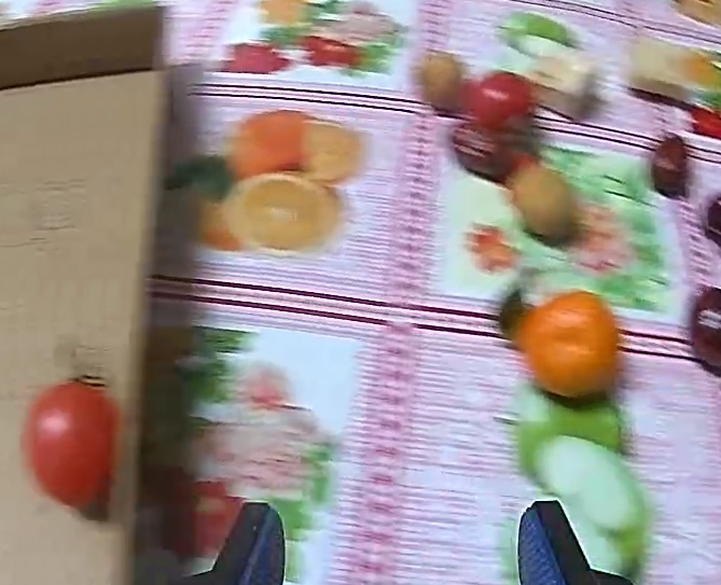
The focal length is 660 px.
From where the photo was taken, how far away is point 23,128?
0.286 meters

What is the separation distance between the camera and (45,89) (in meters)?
0.305

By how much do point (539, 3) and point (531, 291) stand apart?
22.3 centimetres

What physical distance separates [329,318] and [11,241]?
0.440 ft

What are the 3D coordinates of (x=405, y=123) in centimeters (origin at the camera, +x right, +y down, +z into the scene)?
(2.0, -7.8, 29.7)

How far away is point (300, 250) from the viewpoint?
249 millimetres

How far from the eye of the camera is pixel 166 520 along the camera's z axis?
0.603 feet

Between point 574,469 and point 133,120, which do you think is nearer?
point 574,469

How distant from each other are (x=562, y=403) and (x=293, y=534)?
0.319ft

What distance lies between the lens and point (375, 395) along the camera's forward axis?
0.697ft

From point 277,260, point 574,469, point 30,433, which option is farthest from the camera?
point 277,260

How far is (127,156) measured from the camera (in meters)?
0.276

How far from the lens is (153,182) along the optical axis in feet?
0.705

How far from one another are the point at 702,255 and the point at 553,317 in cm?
10.5

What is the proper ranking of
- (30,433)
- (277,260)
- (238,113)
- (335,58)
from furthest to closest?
(335,58) > (238,113) > (277,260) > (30,433)

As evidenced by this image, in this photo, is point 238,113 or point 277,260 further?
point 238,113

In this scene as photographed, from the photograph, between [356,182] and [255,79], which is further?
[255,79]

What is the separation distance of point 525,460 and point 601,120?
0.614 ft

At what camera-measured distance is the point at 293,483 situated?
19.3 cm

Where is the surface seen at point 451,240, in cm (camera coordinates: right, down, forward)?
(3.5, -2.0, 25.4)

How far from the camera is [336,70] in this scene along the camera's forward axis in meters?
0.321

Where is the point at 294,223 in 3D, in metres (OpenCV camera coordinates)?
(-0.026, -0.027, 0.257)

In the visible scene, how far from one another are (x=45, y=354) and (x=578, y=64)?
25.9cm
